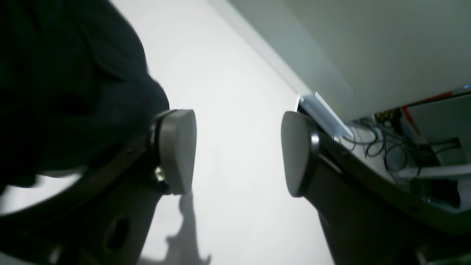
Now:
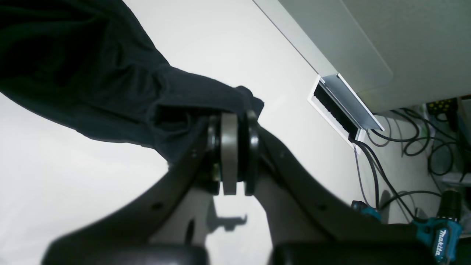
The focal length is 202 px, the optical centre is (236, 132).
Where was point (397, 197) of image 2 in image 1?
hidden
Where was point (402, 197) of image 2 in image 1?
hidden
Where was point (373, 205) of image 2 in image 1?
hidden
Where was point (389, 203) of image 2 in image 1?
hidden
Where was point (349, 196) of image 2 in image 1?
hidden
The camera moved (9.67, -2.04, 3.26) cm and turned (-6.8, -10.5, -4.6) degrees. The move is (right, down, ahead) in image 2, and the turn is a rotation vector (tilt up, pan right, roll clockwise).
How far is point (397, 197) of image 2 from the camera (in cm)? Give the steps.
Match in image 1: hidden, so can't triangulate
Estimated depth ≈ 62.7 cm
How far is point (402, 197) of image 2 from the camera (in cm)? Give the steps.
Match in image 1: hidden, so can't triangulate
Estimated depth ≈ 64.1 cm
